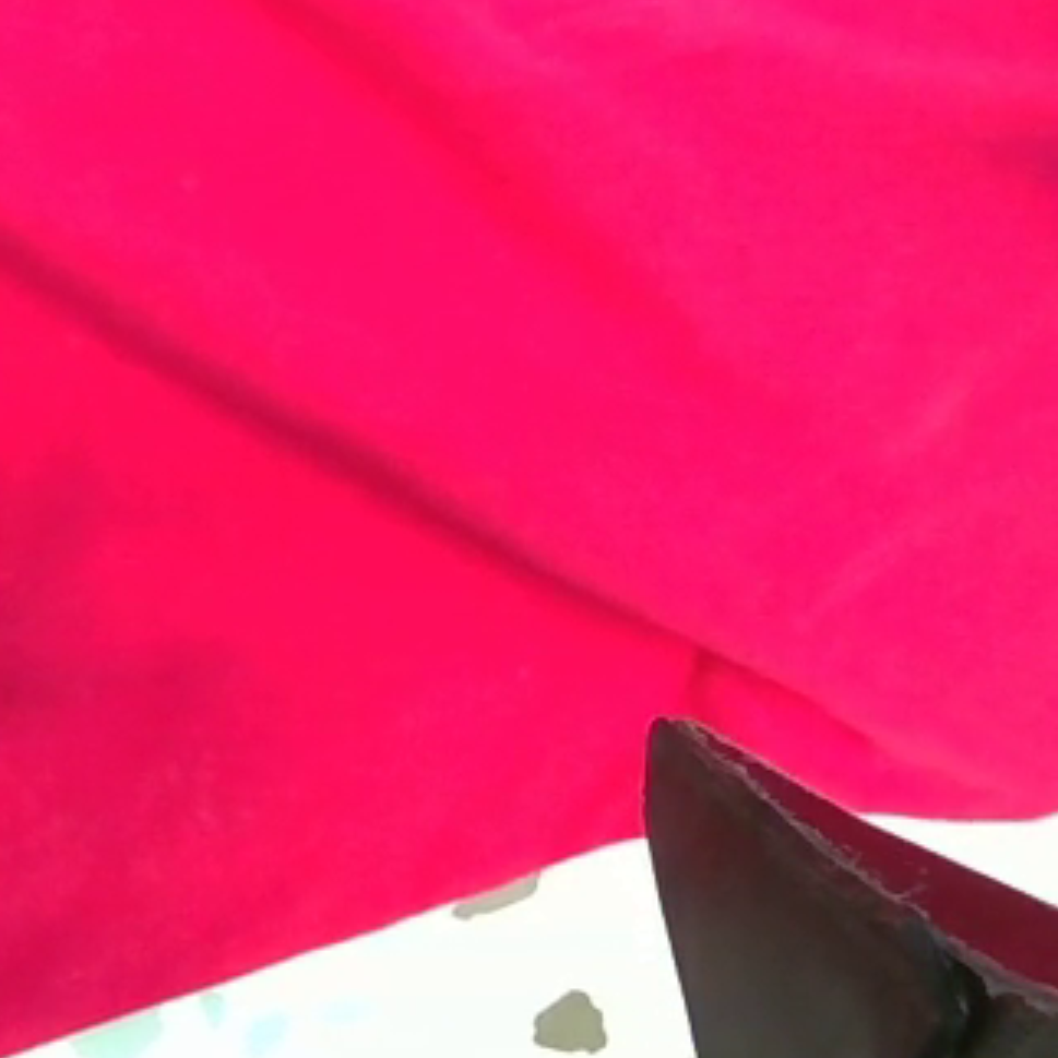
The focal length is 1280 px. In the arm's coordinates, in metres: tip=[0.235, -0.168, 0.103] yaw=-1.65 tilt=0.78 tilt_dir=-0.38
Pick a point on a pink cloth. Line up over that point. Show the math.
Pink cloth: pixel (263, 286)
Going straight down, the gripper lands at: (147, 616)
Offset right in the picture ≈ 0.020 m
Offset up in the picture ≈ 0.060 m
Picture right, in the arm's axes = (cos(yaw), sin(yaw)) = (cos(-1.65), sin(-1.65)) = (-0.079, -0.997)
Picture up, in the arm's axes = (-sin(yaw), cos(yaw)) = (0.997, -0.079)
Move = offset right × picture right + offset up × picture up = 0.020 × (-0.079, -0.997) + 0.060 × (0.997, -0.079) = (0.058, -0.025) m
Target = tip + move = (0.235, -0.168) + (0.058, -0.025) = (0.293, -0.193) m
Distance to move = √(0.058² + (-0.025)²) = 0.063 m
Lined up to begin with (within 0.02 m)? 0.063 ≥ 0.02, so no
